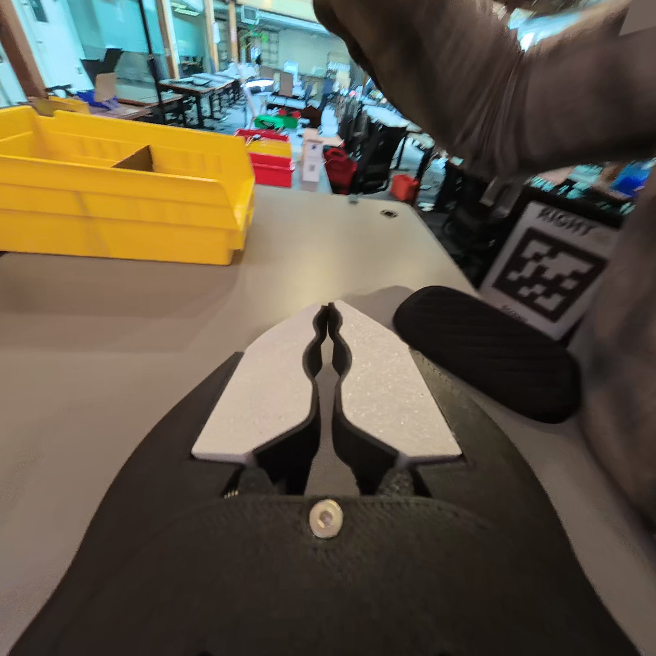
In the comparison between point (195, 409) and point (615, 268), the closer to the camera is point (195, 409).
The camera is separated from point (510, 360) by 10.5 inches.
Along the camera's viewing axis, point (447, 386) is 3.2 inches out.
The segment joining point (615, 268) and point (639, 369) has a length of 3.9 inches.
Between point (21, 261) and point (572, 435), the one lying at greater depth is point (21, 261).
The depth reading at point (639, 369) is 8.1 inches.
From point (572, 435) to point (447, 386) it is 9.6 inches.
